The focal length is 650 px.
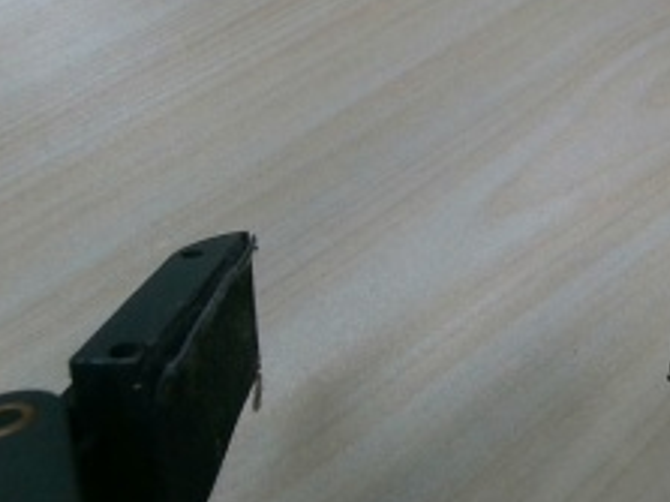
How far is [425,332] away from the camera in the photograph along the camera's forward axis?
13.0cm

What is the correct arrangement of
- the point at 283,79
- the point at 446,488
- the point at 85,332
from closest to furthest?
the point at 446,488, the point at 85,332, the point at 283,79

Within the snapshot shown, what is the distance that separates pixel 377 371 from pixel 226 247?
0.163 feet

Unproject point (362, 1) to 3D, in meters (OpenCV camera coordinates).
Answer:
(0.008, -0.066, 0.171)

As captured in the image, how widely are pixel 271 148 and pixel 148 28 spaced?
0.053 metres

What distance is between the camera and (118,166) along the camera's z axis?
0.156m

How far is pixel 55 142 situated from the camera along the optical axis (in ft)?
0.530

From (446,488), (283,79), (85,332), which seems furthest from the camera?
(283,79)

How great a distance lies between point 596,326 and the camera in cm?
12.6

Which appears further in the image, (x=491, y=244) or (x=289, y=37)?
(x=289, y=37)

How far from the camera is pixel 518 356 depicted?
0.126 m

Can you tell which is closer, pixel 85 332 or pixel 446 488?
pixel 446 488

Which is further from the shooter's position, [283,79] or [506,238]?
[283,79]

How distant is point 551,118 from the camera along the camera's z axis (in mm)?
148

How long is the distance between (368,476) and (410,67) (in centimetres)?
9.6

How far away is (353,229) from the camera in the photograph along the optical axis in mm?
142

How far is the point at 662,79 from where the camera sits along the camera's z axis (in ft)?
0.491

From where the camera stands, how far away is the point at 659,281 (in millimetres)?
128

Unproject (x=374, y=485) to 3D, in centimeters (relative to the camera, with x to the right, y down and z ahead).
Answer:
(0.7, 4.2, 11.9)

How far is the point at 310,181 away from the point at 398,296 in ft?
0.112

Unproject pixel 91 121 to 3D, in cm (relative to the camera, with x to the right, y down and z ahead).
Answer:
(-5.7, -3.1, 16.3)
